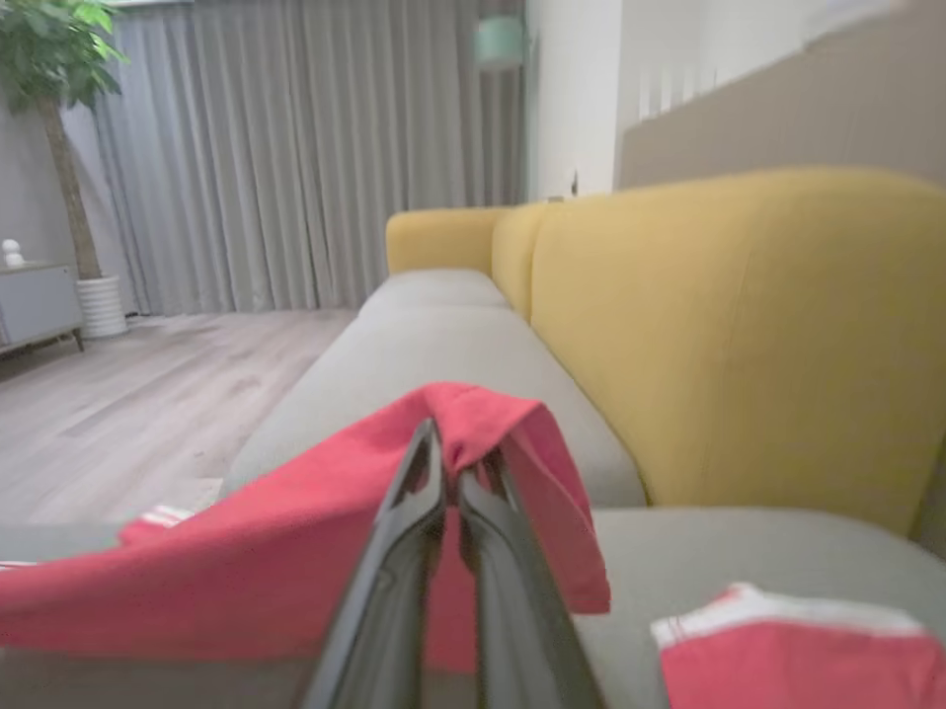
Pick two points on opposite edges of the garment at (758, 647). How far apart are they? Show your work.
Real size: about 15.3 cm
Edges: (659, 647), (943, 647)
Size in the image = 943 - 659 = 284 px
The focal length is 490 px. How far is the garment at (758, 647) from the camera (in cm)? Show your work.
Depth = focal length * real size / size in the image = 490 * 15.3 / 284 = 26.4 cm
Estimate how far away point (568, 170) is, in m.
2.23
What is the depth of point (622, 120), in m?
1.58
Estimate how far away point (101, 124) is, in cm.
320.3
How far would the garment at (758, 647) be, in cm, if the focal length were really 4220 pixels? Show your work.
Depth = focal length * real size / size in the image = 4220 * 15.3 / 284 = 227.3 cm
